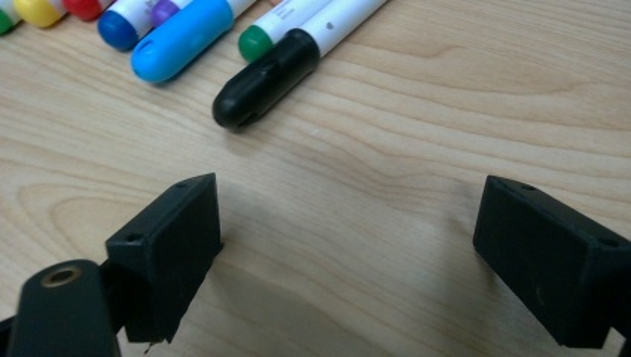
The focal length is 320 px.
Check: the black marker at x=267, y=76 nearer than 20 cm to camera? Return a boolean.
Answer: true
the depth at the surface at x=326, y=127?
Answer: 12 cm
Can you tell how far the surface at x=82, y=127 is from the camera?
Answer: 12 cm
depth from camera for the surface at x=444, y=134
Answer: 12 cm
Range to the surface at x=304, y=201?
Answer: 11 cm
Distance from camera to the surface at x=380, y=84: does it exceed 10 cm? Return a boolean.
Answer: true
